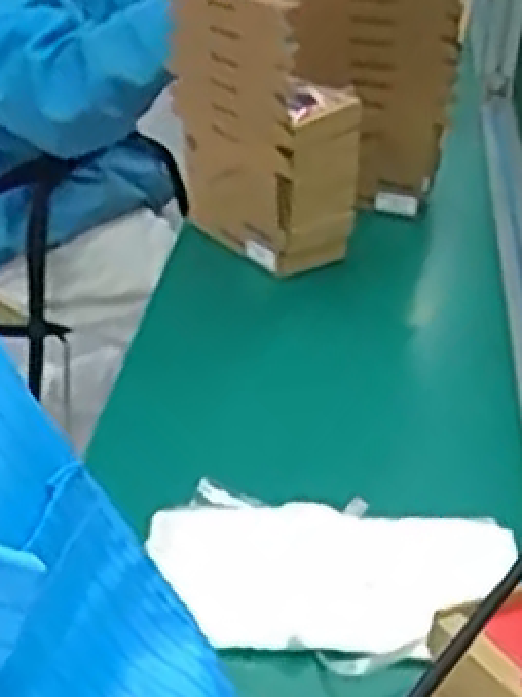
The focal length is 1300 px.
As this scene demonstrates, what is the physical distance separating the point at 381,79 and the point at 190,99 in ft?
0.599

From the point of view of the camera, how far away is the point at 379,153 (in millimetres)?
1212

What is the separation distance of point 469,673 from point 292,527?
0.668ft

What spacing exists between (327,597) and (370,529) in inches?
1.89

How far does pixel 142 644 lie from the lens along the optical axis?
1.019 ft

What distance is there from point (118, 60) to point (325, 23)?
0.285 m

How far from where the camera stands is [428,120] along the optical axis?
3.881 feet

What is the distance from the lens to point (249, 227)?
1136mm

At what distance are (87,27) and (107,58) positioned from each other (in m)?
0.039

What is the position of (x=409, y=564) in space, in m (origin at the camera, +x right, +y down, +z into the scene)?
(0.088, 0.127, 0.771)

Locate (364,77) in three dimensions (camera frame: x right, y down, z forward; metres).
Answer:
(0.096, -0.250, 1.184)

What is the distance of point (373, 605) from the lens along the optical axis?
0.777m

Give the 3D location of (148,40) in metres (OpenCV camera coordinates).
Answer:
(-0.119, -0.328, 1.377)

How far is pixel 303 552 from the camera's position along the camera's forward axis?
2.621 ft

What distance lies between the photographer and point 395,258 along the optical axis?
1.274 metres

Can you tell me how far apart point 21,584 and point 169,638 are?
5.52 inches

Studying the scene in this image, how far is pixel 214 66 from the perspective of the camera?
1.072 m

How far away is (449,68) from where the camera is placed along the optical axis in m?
1.153
